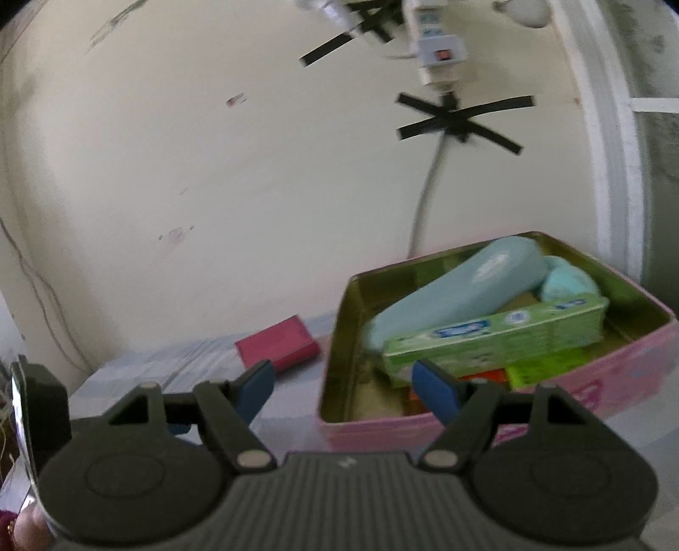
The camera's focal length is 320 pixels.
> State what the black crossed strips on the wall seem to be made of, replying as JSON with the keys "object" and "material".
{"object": "black crossed strips on the wall", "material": "adhesive tape"}
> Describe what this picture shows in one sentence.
Beyond a dark gripper, an open pink box holding a pale blue bottle and a green packet sits on a striped cloth beside a small red box, with a scuffed off-white wall behind.
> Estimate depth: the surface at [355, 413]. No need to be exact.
About 29cm.
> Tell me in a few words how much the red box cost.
Can't tell from the photo.
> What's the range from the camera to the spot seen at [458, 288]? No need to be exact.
About 32cm.
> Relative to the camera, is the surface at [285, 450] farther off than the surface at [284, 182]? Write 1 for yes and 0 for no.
0
